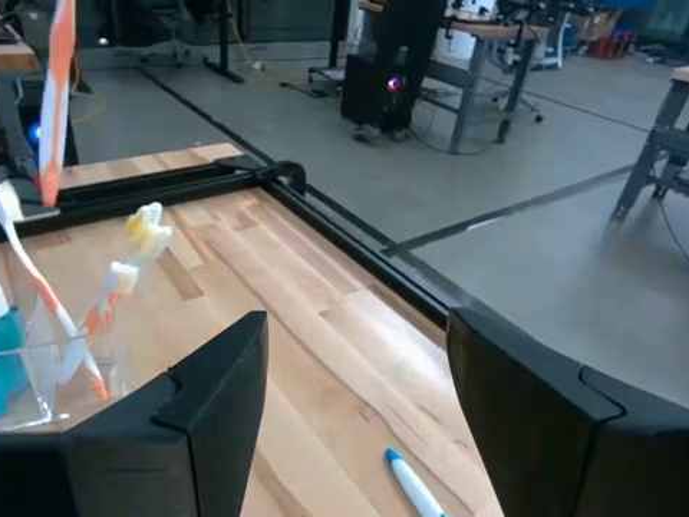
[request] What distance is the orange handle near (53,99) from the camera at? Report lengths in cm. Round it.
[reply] approximately 25 centimeters
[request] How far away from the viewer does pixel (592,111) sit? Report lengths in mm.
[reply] approximately 4428 millimeters
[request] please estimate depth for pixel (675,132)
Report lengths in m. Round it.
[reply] approximately 2.48 meters
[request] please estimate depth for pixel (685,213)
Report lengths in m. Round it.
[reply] approximately 2.93 meters
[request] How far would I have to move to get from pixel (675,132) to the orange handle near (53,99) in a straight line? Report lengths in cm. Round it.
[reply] approximately 297 centimeters
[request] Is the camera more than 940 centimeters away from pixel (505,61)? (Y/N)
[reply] N
